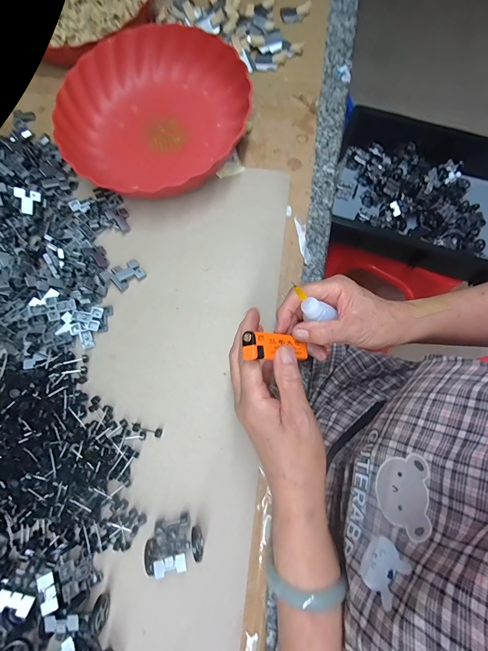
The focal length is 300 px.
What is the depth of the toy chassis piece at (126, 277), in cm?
36.0
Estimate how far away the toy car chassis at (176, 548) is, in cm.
27.2
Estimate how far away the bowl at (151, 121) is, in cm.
40.5
